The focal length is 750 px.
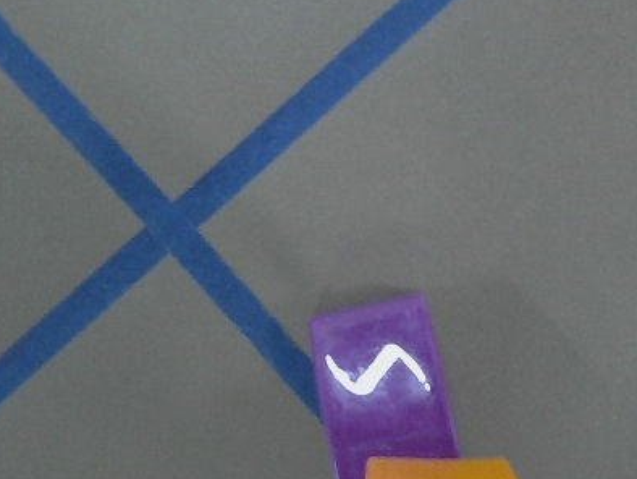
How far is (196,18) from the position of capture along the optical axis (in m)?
0.214

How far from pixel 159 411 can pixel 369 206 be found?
83 mm

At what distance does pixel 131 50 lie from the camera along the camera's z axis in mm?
215

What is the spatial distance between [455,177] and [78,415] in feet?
0.412

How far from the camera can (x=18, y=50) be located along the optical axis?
0.714ft

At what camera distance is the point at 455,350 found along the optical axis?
0.677 ft

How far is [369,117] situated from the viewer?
0.686 ft

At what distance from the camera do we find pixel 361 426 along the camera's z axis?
0.579 feet

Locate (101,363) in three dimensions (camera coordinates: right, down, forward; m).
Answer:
(-0.061, 0.035, 0.215)

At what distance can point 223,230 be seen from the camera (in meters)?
0.212

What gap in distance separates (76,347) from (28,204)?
0.138 ft

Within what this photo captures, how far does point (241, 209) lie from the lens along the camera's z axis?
212 millimetres

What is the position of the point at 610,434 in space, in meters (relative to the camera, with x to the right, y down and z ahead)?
(0.082, 0.055, 0.203)

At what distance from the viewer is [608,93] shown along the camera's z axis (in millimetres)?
203

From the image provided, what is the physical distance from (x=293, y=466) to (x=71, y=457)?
0.063 metres

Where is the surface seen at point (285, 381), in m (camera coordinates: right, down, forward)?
(-0.009, 0.040, 0.211)

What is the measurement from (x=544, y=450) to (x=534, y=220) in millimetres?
65

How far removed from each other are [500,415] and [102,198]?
5.00 inches
